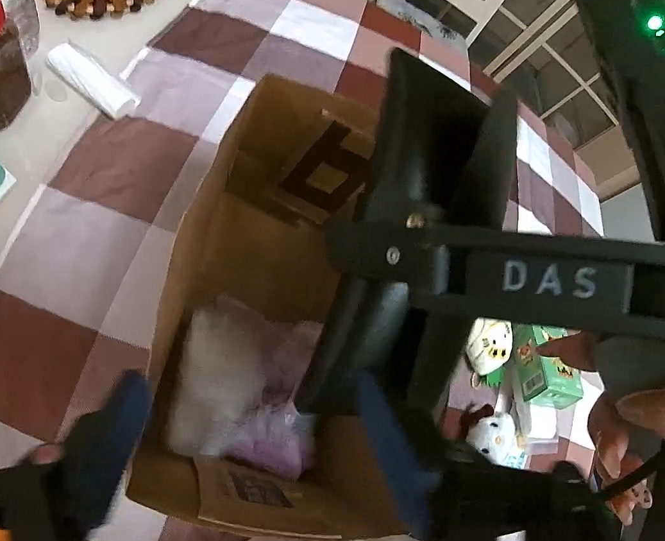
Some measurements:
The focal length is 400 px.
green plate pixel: no green plate in this image
pixel of the pink bag: x=285, y=420
